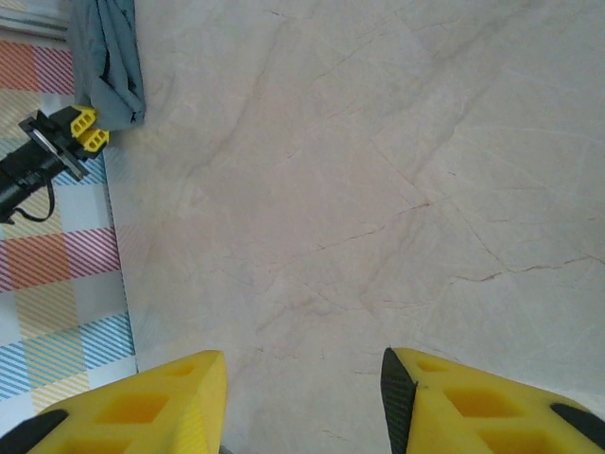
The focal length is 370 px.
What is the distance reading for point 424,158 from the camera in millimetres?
220

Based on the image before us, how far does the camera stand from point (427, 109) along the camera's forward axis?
0.707 ft

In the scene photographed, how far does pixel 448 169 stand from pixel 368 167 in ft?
0.184

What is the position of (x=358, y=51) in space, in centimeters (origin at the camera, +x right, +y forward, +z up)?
(4.0, 24.5, 11.7)

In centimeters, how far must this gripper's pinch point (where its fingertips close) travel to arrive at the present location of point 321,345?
22.5

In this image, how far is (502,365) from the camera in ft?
0.665

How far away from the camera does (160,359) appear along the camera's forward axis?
1.962ft

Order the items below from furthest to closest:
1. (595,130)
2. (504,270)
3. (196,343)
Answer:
1. (196,343)
2. (504,270)
3. (595,130)

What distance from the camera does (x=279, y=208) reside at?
32.5 cm

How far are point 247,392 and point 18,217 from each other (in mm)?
528

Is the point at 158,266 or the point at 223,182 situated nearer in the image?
the point at 223,182

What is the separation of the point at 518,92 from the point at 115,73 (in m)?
0.477

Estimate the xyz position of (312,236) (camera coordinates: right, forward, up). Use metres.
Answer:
(0.012, 0.300, -0.007)

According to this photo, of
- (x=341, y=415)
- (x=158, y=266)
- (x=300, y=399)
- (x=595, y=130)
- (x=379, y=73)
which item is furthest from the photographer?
(x=158, y=266)

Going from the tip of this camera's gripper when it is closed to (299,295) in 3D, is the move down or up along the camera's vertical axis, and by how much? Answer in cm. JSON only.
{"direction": "down", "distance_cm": 2.3}

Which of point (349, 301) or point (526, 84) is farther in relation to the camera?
point (349, 301)

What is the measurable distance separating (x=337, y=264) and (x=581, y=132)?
0.168 m

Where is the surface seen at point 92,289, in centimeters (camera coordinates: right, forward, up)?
(-39.3, 70.4, -11.8)

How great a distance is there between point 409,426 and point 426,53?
0.667ft

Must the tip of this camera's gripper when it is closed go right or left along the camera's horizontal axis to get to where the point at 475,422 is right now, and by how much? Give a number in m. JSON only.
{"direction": "right", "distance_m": 0.027}

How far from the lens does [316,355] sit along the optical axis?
0.315 m

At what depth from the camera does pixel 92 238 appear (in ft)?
2.338

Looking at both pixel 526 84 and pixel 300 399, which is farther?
pixel 300 399

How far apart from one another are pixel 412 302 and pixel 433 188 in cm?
7.4

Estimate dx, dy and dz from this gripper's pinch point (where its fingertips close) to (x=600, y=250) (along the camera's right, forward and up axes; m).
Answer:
(0.134, 0.072, 0.025)

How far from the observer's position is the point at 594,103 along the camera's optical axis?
0.160 meters

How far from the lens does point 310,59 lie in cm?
27.7
